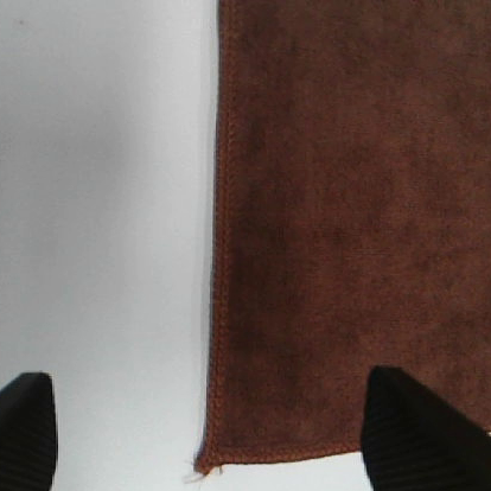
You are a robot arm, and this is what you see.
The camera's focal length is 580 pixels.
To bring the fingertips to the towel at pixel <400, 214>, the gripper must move 7.2 centimeters to the right, 1.1 centimeters up and 10.5 centimeters forward.
